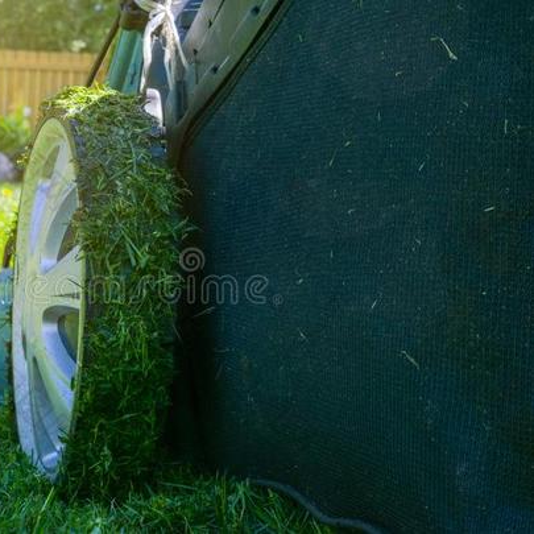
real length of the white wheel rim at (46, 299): 11 inches
